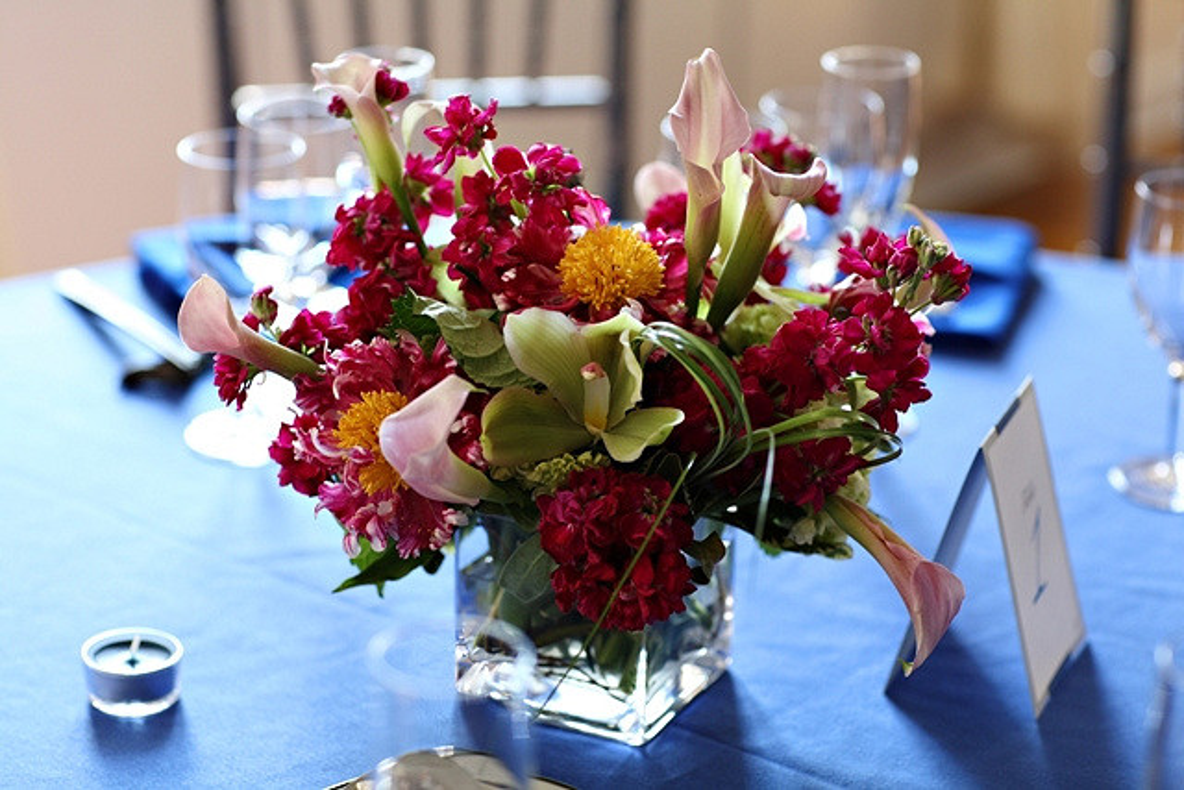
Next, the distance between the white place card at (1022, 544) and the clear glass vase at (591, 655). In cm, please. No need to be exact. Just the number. 21
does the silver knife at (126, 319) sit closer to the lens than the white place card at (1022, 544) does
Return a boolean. false
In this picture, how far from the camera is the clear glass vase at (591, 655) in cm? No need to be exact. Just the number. 115
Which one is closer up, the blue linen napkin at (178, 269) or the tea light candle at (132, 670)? tea light candle
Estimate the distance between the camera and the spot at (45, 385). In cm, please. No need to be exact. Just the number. 151
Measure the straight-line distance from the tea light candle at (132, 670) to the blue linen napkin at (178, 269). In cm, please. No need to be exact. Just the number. 49
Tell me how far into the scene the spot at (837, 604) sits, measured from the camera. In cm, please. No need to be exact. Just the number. 129
